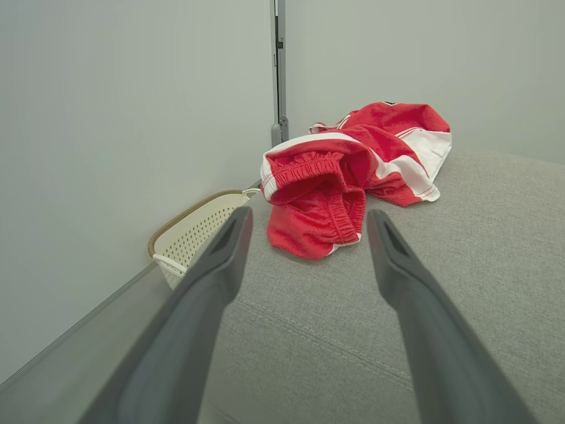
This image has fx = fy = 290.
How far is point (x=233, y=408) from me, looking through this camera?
33.8 cm
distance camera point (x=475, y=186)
37.2 cm
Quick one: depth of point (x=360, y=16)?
79.8 cm
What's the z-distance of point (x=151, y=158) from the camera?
61.0 cm
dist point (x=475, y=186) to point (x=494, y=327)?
21.7 cm
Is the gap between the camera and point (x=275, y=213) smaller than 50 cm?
yes
